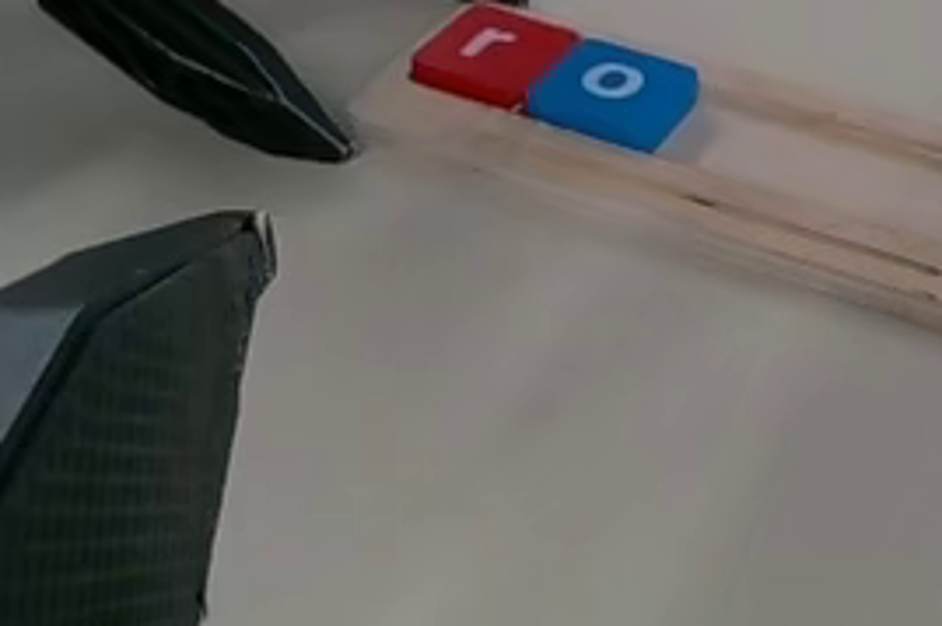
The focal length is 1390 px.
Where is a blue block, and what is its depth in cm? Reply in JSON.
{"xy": [614, 96], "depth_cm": 33.4}
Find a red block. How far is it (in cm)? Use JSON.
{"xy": [492, 54], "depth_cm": 34.8}
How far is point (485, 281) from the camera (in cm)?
30.1
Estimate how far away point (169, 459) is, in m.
0.082
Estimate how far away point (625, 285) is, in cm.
30.3
